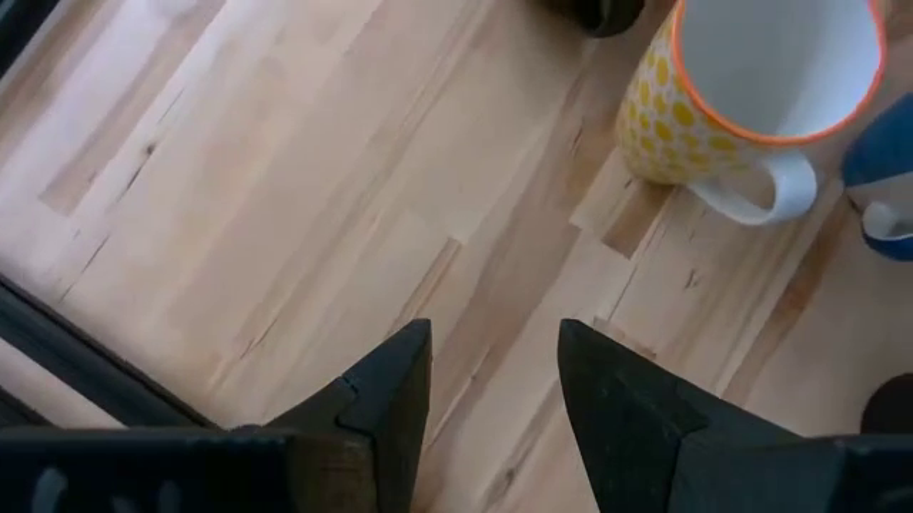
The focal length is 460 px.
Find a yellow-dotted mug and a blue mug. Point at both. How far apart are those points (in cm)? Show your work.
Yellow-dotted mug: at (759, 73), depth ≈ 23.8 cm
Blue mug: at (879, 154), depth ≈ 24.7 cm
Gap across the image ≈ 8.1 cm
Depth gap = 24.7 - 23.8 = 0.9 cm
Distance = sqrt(gap across the image^2 + depth gap^2) = sqrt(8.1^2 + 0.9^2) = 8.1 cm
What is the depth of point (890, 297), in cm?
27.5
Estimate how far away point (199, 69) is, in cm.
29.7
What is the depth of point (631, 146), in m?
0.259
